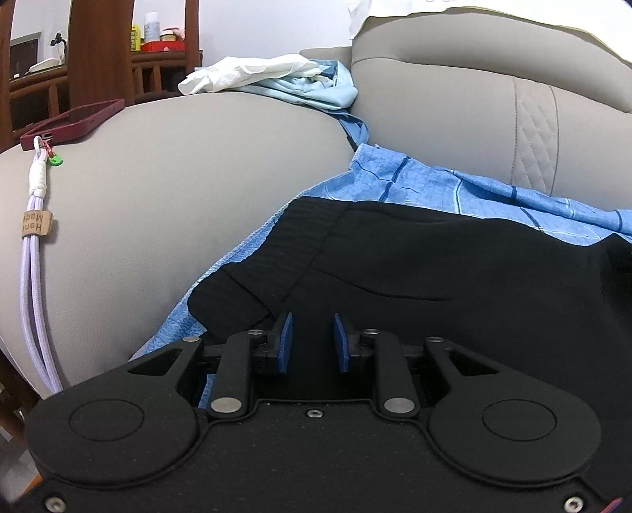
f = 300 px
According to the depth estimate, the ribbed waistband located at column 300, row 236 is 20.6 centimeters from the camera.
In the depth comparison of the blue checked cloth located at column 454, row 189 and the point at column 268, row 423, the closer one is the point at column 268, row 423.
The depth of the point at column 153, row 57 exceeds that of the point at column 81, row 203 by 62.2 centimeters.
